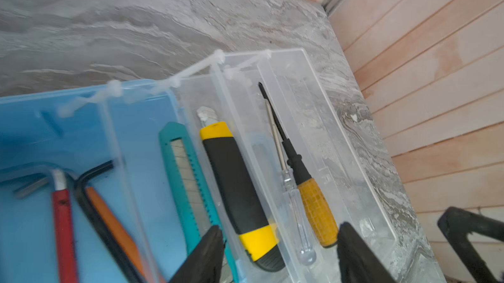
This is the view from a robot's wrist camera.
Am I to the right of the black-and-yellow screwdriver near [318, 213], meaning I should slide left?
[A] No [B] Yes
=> [A] No
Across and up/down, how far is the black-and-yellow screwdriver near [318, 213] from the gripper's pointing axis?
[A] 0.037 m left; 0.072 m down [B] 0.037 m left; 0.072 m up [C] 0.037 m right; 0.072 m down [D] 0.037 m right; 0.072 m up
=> [C] 0.037 m right; 0.072 m down
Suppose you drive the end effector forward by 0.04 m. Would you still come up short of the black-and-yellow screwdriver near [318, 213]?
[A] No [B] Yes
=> [B] Yes
